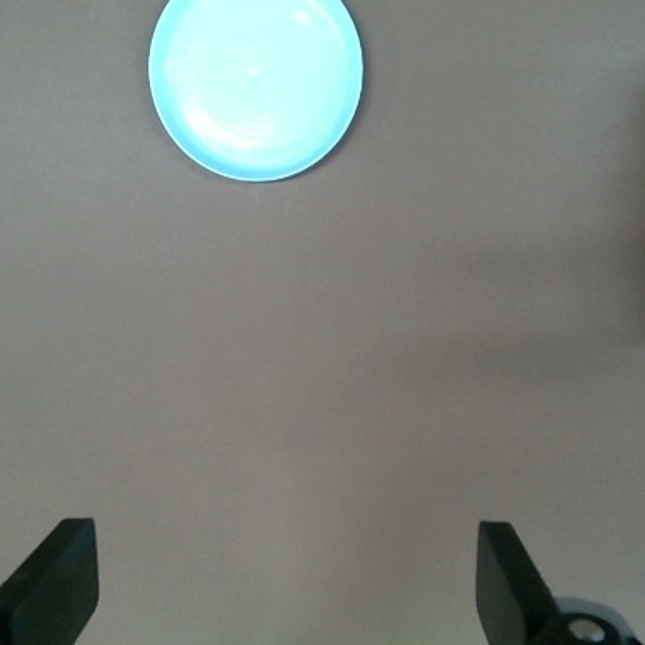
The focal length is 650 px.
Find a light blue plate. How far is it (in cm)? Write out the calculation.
Position in the image: (257, 49)
Endpoints: (149, 69), (362, 69)
Size in pixels = 362 − 149 = 213 px
True size ≈ 18.4 cm
Distance = focal length × true size / size in pixels = 650 × 18.4 / 213 = 56.2 cm
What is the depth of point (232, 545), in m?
0.664
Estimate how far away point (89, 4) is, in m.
0.563
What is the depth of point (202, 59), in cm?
56.1
